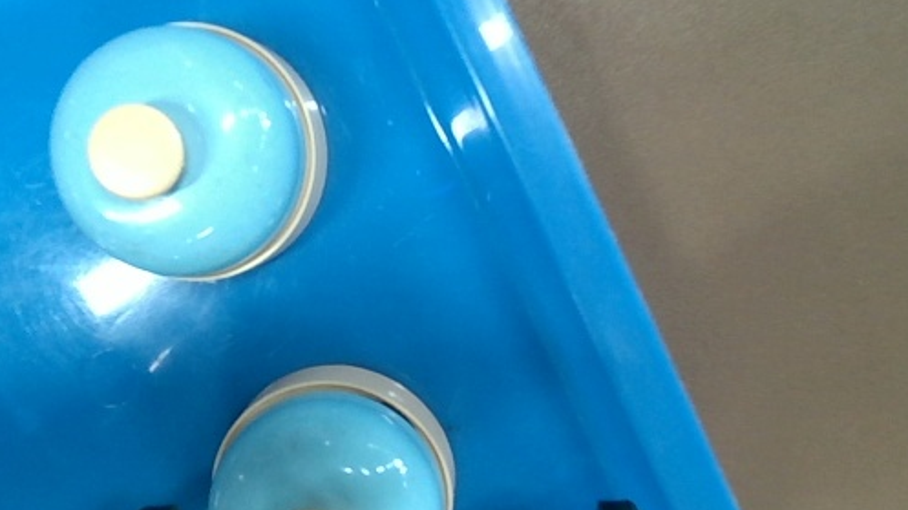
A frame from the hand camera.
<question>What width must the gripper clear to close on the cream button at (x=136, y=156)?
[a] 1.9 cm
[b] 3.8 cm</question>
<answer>a</answer>
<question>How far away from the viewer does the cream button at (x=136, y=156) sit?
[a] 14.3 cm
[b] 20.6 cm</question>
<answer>a</answer>
